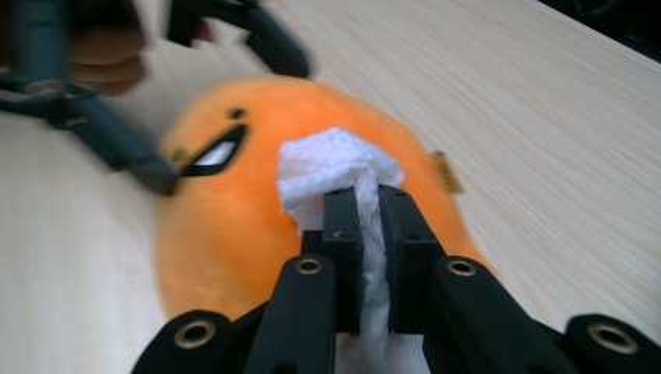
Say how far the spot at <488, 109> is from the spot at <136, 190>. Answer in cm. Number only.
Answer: 28.3
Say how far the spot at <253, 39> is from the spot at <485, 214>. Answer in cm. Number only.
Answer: 17.9
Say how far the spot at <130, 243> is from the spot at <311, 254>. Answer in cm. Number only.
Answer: 16.7
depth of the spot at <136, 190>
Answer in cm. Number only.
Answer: 21.7
